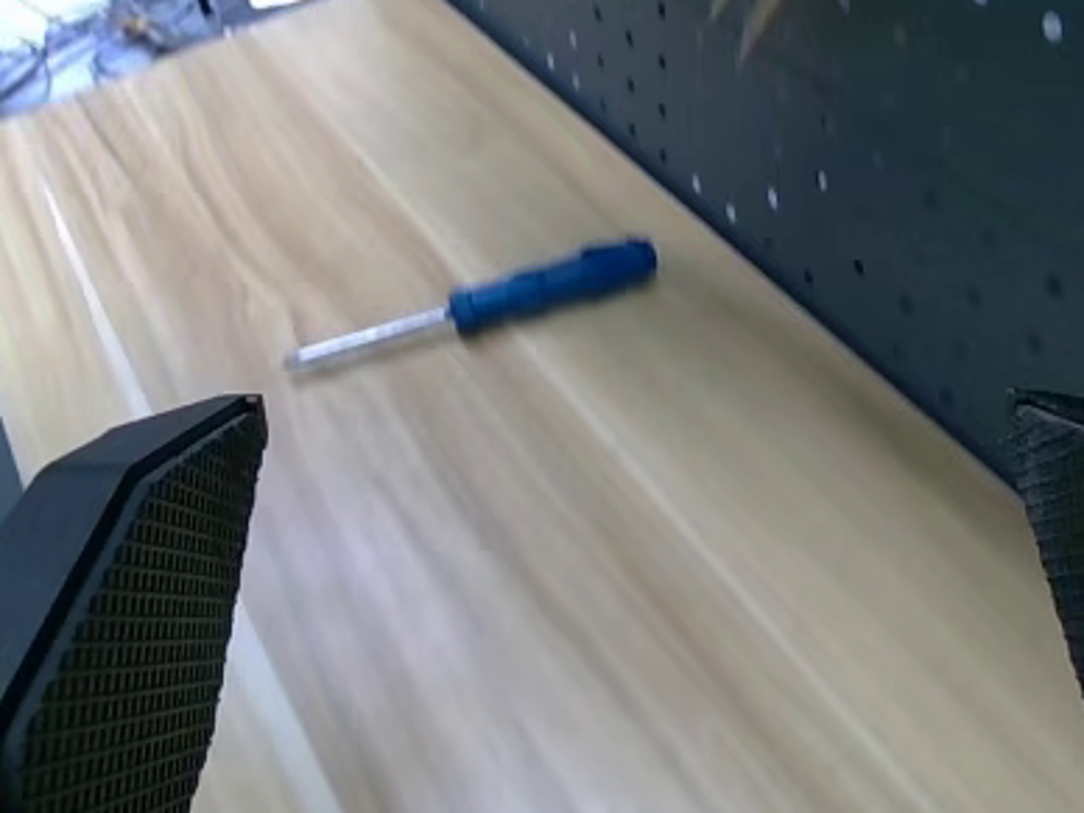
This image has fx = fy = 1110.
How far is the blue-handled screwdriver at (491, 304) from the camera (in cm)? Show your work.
Real size ≈ 15.4 cm
Opposite edges: (291, 369), (656, 252)
Size in pixels = √((656 - 291)² + (369 - 252)²) = 383 px
Distance = focal length · real size / size in pixels = 1110 · 15.4 / 383 = 44.6 cm
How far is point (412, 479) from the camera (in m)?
0.400
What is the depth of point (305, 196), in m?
0.519
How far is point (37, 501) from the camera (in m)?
0.076
